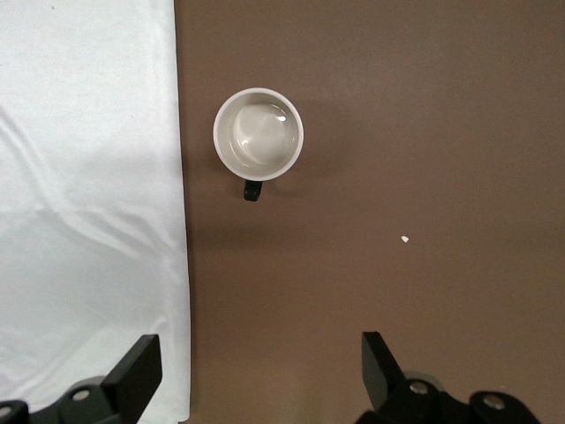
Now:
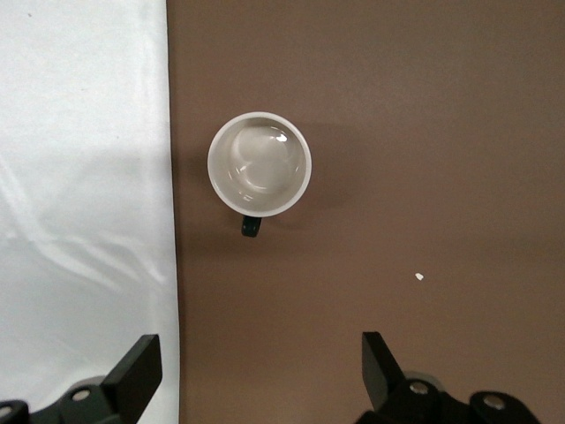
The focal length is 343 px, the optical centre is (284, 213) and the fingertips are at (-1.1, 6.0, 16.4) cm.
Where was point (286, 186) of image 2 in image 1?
[283, 157]
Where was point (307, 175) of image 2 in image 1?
[300, 143]
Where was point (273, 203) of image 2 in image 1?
[271, 170]
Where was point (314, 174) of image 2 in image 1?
[307, 144]
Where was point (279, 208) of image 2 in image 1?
[276, 172]
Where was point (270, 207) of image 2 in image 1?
[268, 172]
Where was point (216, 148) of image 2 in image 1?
[220, 123]
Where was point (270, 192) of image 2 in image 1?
[269, 162]
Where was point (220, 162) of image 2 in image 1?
[224, 136]
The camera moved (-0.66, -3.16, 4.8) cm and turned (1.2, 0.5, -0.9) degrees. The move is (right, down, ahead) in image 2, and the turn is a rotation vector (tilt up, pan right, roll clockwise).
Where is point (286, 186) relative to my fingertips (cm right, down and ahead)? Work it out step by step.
In image 1: (283, 157)
Lens distortion: small
With the camera's turn undone = (283, 157) rotated by (-1.2, -0.5, 0.9) degrees = (281, 164)
Disparity in y = 164 − 186 = -22 px
Pixels from centre = 164 − 213 = -49 px
Depth = (focal length × move down − pixels from centre × move ahead) ÷ disparity = (343 × (-3.16) − (-49) × 4.8) ÷ (-22) = (-1083.88 − (-235.2)) ÷ (-22) = -848.68 ÷ (-22) = 38.6 cm
Right of the camera = (x − centre x) × depth ÷ focal length = (286 − 284) × 38.6 ÷ 343 = 0.2 cm
Down from the camera = (y − centre y) × depth ÷ focal length = (186 − 213) × 38.6 ÷ 343 = -3.0 cm
From the fingertips = (right, down, depth) − fingertips = (0.2, -3.0, 38.6) − (-1.1, 6.0, 16.4) = (1.3, -9.0, 22.2) cm
Would closing now pinch that exact spot? no
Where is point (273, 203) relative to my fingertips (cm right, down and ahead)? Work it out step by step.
In image 1: (271, 170)
Lens distortion: small
With the camera's turn undone = (271, 170) rotated by (-1.2, -0.5, 0.9) degrees = (269, 177)
Disparity in y = 177 − 203 = -26 px
Pixels from centre = 177 − 213 = -36 px
Depth = (focal length × move down − pixels from centre × move ahead) ÷ disparity = (343 × (-3.16) − (-36) × 4.8) ÷ (-26) = (-1083.88 − (-172.8)) ÷ (-26) = -911.08 ÷ (-26) = 35.0 cm
Right of the camera = (x − centre x) × depth ÷ focal length = (273 − 284) × 35.0 ÷ 343 = -1.1 cm
Down from the camera = (y − centre y) × depth ÷ focal length = (203 − 213) × 35.0 ÷ 343 = -1.0 cm
From the fingertips = (right, down, depth) − fingertips = (-1.1, -1.0, 35.0) − (-1.1, 6.0, 16.4) = (0.0, -7.0, 18.6) cm
Would closing now pinch that exact spot? no
